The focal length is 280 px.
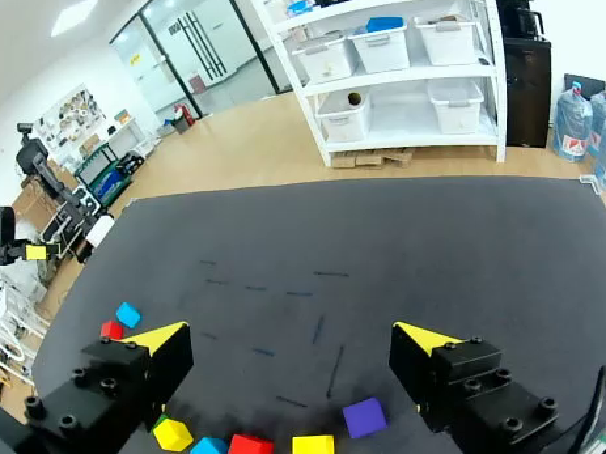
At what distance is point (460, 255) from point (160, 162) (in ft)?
12.617

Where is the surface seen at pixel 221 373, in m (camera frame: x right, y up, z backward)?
(-0.099, -0.178, -0.293)

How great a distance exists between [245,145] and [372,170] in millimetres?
1395

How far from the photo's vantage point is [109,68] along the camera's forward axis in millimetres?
3221

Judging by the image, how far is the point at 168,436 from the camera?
218mm

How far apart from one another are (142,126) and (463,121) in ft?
15.770

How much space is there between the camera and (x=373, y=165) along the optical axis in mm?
1625

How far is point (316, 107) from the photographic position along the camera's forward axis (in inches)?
63.55

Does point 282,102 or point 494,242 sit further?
point 282,102

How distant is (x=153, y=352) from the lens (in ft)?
0.247

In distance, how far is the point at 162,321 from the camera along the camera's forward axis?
39.0 cm

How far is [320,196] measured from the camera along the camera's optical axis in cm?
45.0

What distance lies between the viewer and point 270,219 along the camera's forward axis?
1.509ft

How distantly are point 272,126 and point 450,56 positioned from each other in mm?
1908

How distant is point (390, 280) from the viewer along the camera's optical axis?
0.989 ft

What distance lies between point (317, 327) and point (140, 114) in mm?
5127

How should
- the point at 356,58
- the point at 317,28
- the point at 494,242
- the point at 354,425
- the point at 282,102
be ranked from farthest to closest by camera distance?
the point at 282,102, the point at 317,28, the point at 356,58, the point at 494,242, the point at 354,425

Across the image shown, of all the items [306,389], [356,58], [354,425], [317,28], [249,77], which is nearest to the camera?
[354,425]

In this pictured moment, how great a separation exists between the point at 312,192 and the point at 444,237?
0.231m

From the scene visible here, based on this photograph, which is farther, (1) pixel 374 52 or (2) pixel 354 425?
(1) pixel 374 52

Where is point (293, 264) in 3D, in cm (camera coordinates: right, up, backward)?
(-1.2, -5.1, -37.4)

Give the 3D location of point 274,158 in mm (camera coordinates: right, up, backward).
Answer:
(-226, 536, -2126)
